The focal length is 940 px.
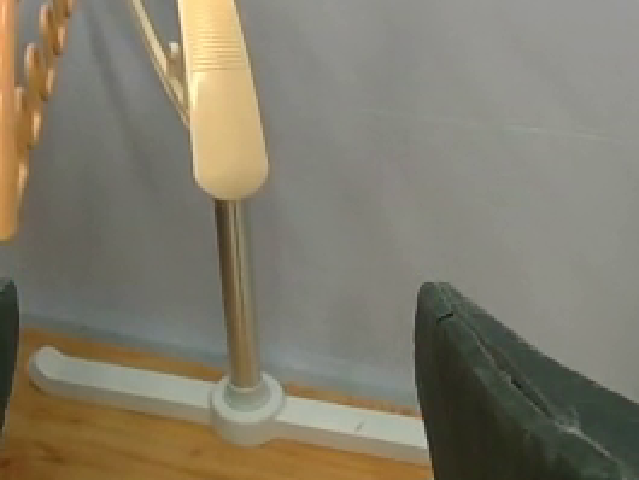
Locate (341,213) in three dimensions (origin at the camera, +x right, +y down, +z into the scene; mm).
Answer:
(16, -21, 736)

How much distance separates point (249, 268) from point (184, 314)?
0.21 metres

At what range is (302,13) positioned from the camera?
0.66m

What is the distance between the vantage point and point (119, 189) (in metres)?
0.79

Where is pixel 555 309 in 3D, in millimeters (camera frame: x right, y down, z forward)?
(176, 51, 723)

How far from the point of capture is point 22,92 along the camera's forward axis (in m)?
0.33

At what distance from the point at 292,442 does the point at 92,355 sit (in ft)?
0.69

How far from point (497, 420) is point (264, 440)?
2.087 ft

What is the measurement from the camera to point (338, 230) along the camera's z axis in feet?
2.44

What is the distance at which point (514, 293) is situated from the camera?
0.72 metres

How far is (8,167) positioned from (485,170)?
1.419 ft

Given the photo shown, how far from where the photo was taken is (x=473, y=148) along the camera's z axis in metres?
0.68

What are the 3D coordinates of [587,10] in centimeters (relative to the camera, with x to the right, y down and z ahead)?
(17.1, -14.7, 60.6)

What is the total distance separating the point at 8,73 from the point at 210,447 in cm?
45.6

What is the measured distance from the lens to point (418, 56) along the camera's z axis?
65.4cm

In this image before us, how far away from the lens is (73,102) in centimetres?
75.8

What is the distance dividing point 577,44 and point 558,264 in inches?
6.61

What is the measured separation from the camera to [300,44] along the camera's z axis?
67.6cm
